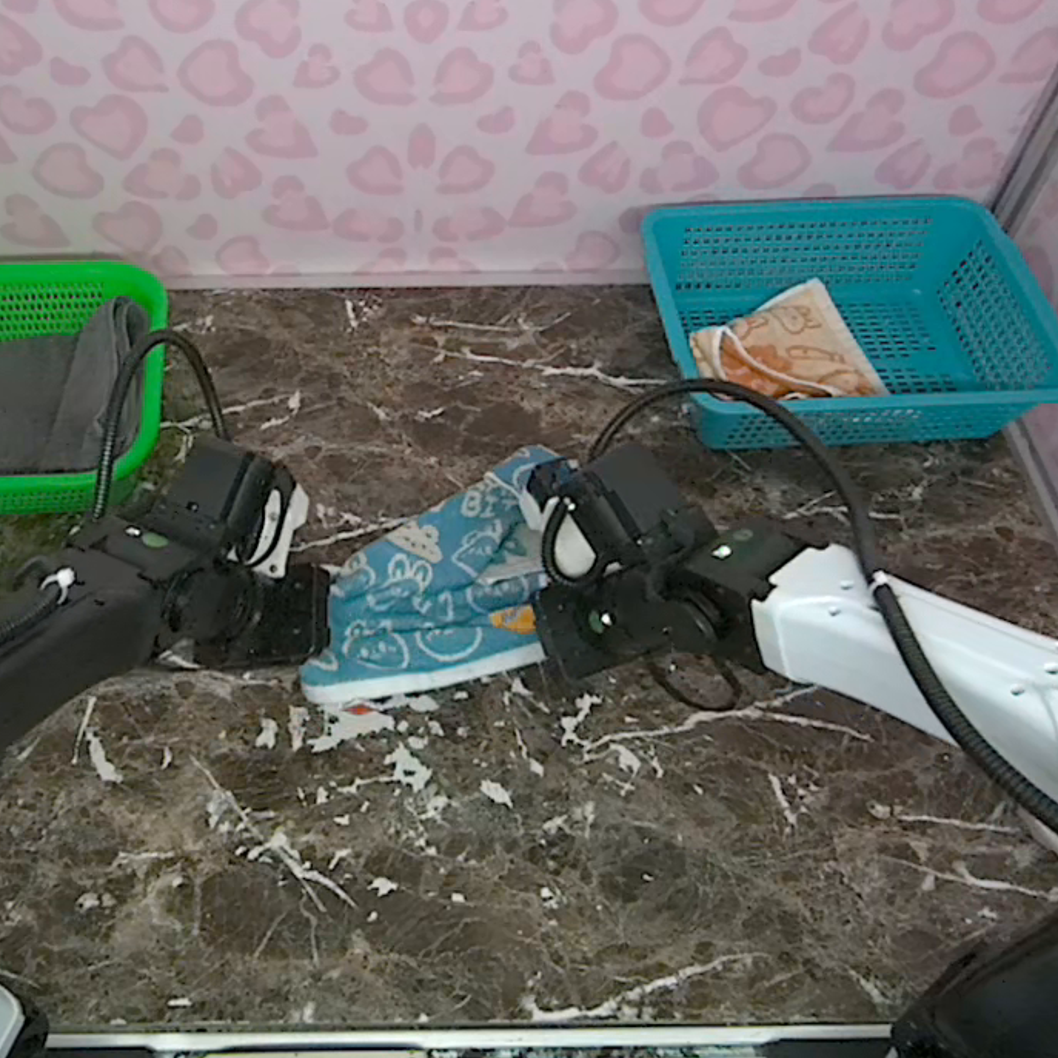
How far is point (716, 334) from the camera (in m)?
1.010
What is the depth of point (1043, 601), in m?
0.988
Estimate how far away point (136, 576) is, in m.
0.632
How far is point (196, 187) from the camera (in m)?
1.175
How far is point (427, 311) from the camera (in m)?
1.208
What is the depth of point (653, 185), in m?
1.180
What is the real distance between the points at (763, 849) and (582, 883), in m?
0.140
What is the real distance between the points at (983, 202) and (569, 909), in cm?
83.4
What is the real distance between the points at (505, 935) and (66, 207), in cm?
79.0
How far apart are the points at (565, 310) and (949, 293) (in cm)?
38.6
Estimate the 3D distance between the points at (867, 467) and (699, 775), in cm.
36.0
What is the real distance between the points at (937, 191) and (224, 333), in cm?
75.2
